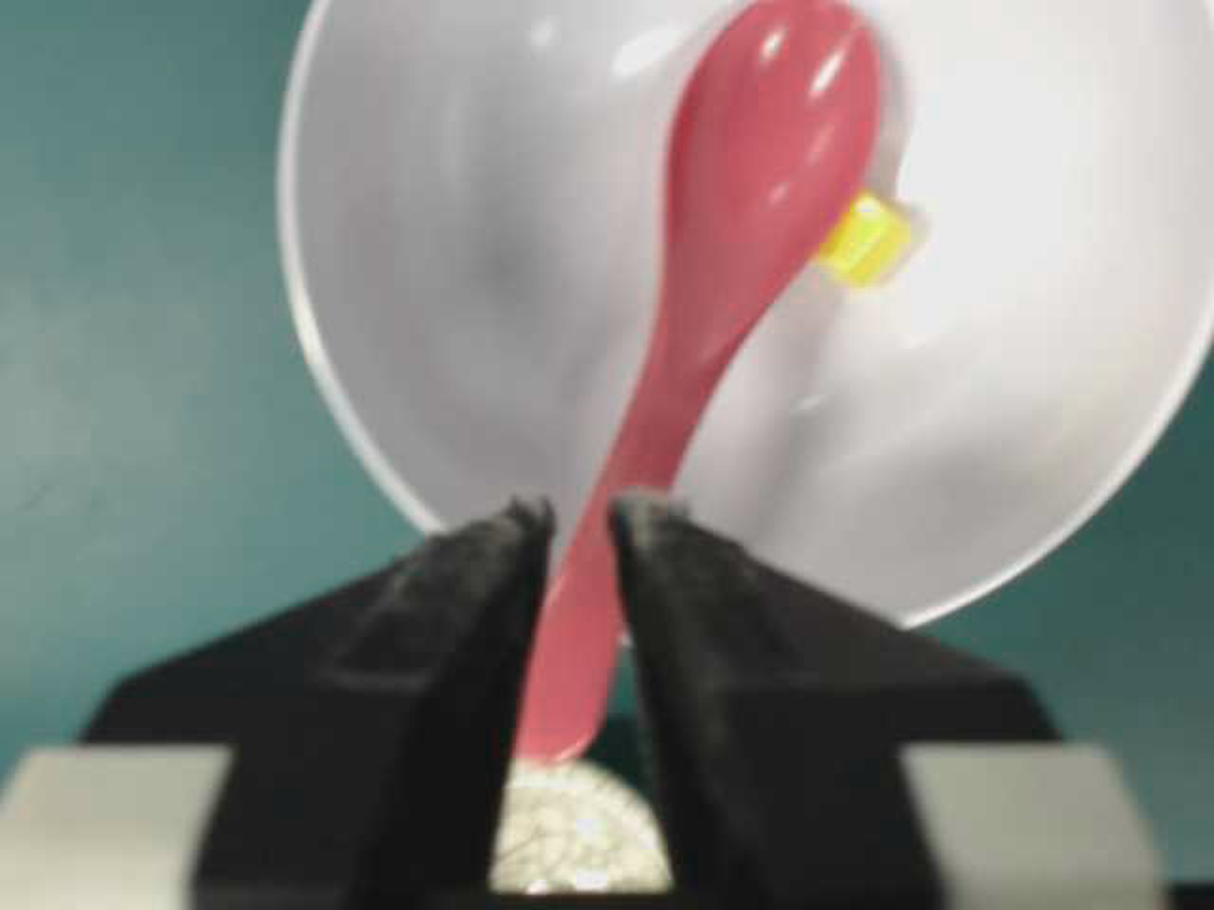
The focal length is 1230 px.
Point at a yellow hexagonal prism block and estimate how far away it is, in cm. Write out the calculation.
Location: (867, 239)
Opposite edges: (842, 281), (895, 203)
Size in pixels = sqrt((895 - 842)^2 + (281 - 203)^2) = 94 px
Real size ≈ 1.9 cm
Distance = focal length * real size / size in pixels = 1230 * 1.9 / 94 = 24.9 cm
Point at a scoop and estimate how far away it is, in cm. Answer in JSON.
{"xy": [778, 114], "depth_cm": 24.1}
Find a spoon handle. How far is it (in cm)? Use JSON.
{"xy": [579, 647], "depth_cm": 20.8}
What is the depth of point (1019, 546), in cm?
20.3
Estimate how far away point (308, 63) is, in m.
0.210
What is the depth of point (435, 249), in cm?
24.2
